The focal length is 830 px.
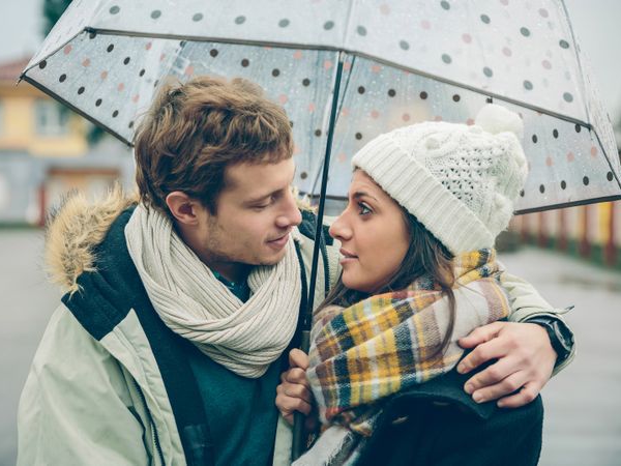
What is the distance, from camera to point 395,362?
205 cm

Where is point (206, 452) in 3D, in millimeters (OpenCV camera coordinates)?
(-268, 565, 2134)

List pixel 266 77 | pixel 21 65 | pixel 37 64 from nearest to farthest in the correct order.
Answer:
pixel 37 64 < pixel 266 77 < pixel 21 65

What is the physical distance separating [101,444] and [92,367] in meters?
0.20

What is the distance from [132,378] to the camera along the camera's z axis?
2.14m

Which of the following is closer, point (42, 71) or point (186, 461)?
point (186, 461)

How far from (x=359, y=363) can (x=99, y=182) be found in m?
39.2

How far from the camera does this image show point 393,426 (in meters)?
2.08

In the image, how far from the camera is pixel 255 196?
230cm

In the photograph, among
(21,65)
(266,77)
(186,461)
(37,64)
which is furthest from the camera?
(21,65)

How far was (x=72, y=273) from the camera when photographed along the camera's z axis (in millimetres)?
2214

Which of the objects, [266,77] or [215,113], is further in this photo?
[266,77]

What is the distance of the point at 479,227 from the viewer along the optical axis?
2.19 meters

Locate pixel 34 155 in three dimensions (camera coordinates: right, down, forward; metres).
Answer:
(-13.14, -3.67, 39.21)

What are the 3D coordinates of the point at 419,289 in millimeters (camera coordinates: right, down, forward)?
(283, 146, 2157)

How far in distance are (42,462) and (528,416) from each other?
3.98 feet

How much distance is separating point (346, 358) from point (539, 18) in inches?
41.3

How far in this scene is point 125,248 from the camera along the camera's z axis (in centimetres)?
229

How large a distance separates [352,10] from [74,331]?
1.08 m

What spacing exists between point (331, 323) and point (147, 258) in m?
0.54

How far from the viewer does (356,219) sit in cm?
227

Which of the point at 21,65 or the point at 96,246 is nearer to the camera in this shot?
the point at 96,246

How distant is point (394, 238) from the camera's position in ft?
7.30
